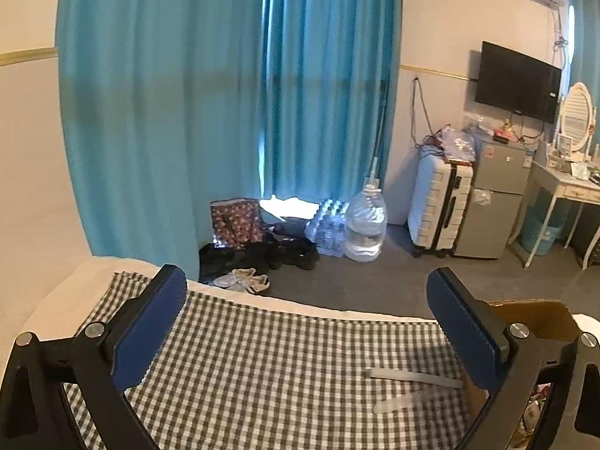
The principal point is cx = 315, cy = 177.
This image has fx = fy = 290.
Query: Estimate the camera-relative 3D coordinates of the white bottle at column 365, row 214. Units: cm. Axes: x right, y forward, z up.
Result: (33.2, 159.7, -16.3)
